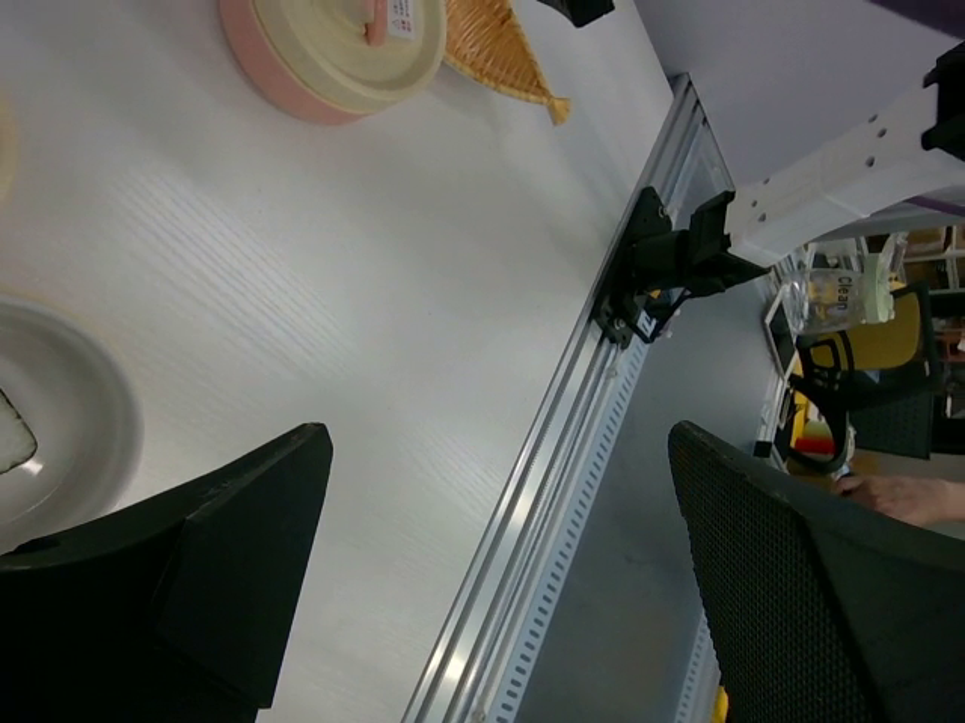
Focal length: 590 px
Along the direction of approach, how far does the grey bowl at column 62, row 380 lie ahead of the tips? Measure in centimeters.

7.9 centimeters

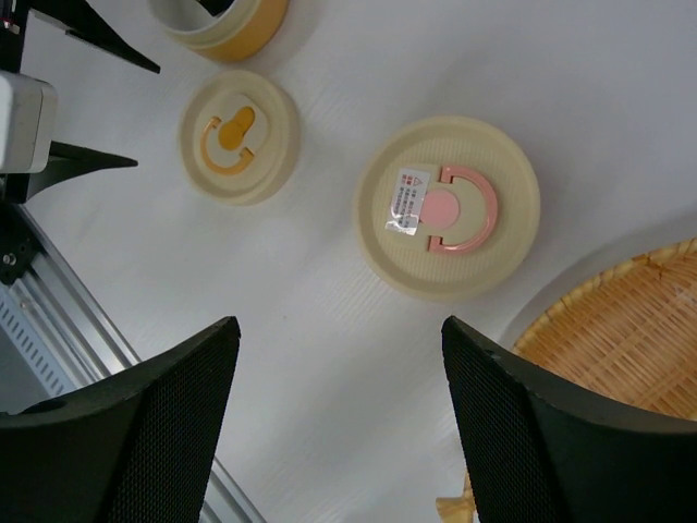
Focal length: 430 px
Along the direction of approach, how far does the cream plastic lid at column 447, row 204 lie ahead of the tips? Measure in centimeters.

11.5 centimeters

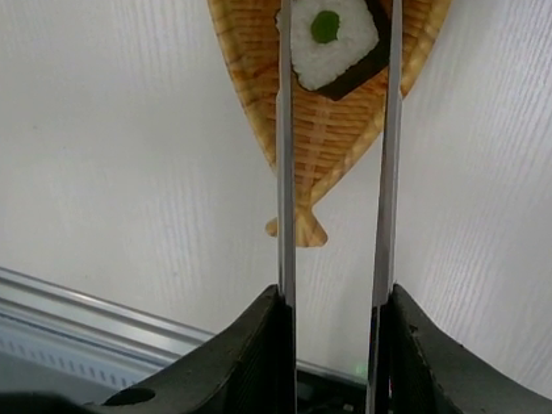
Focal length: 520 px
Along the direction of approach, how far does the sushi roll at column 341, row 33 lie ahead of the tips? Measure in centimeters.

11.3 centimeters

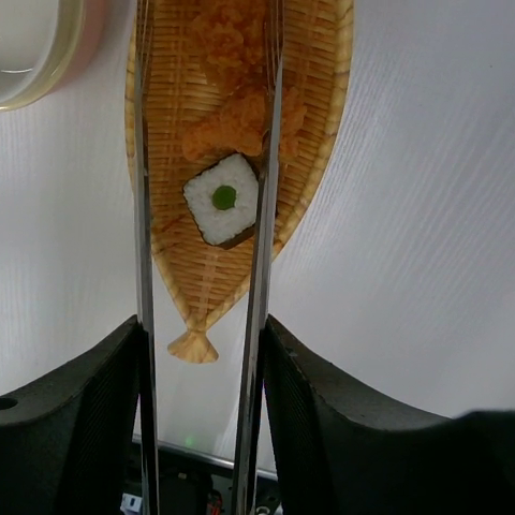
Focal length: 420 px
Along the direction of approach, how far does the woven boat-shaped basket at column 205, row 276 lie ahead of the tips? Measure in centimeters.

7.6 centimeters

